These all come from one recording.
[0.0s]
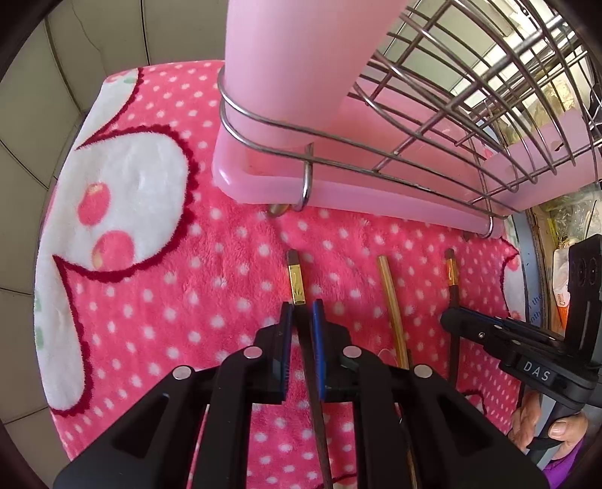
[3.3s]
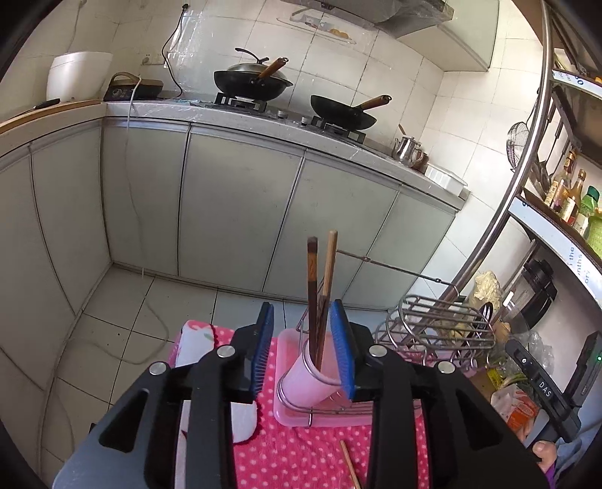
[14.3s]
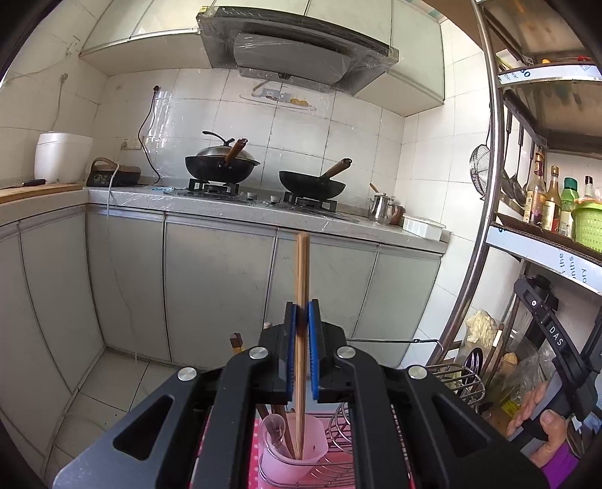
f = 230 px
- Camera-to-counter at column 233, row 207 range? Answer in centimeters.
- 70.6 cm.
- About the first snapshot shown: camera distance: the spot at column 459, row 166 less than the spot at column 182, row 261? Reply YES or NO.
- NO.
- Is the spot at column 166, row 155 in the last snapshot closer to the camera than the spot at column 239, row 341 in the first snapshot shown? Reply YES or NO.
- NO.
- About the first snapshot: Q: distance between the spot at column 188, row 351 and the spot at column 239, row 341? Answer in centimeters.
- 3.0 cm.
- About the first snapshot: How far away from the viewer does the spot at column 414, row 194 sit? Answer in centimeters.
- 13.0 cm.
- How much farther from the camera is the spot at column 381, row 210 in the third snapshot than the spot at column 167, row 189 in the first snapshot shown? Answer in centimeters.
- 96.9 cm.
